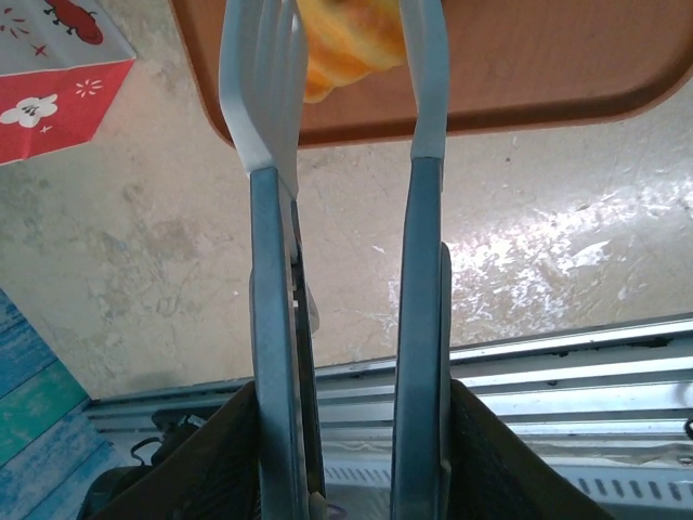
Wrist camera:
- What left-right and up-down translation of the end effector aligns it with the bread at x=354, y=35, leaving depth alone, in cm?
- right 0.0 cm, up 7.4 cm
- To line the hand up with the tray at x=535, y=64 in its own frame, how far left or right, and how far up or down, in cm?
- right 8.6 cm, up 6.2 cm
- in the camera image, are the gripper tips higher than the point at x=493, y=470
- yes
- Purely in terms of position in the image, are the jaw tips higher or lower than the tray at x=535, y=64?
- lower
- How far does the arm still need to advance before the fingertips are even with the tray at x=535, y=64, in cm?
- 15.1 cm
